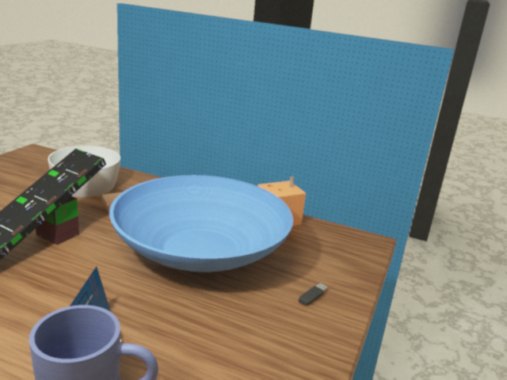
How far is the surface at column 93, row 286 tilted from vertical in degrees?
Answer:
14
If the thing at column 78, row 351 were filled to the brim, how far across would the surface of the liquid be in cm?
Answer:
7
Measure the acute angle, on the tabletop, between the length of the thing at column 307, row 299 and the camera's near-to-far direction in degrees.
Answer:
37
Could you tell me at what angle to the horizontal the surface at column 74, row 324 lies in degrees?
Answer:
89
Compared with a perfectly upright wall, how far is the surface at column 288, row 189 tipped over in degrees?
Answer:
87
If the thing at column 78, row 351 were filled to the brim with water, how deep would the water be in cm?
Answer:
7
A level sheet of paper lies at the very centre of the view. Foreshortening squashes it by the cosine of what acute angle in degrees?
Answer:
66
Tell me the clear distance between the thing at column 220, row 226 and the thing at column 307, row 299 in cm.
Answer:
7
